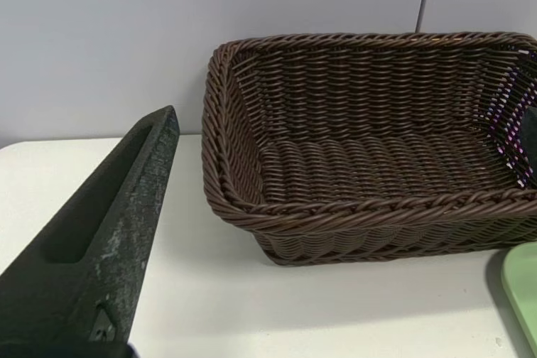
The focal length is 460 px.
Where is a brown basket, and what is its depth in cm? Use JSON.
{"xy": [366, 167], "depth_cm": 42.1}
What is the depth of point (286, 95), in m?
0.422
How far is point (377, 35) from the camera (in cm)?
40.6
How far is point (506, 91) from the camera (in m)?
0.437
